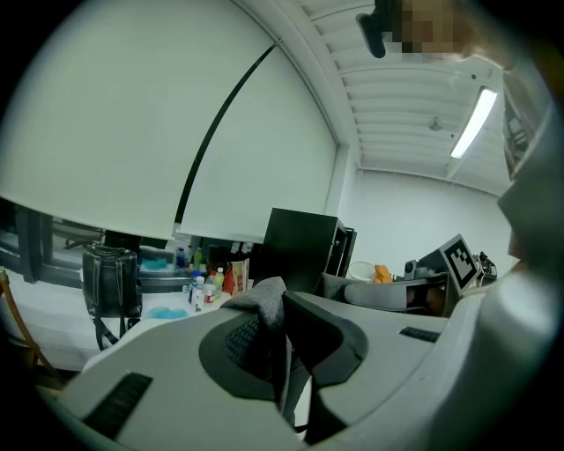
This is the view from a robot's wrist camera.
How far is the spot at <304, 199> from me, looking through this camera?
It's 142.3 centimetres away.
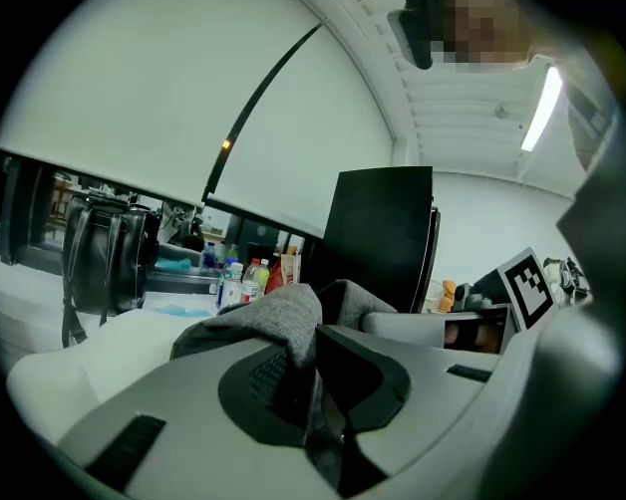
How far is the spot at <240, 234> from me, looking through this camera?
It's 107.3 centimetres away.
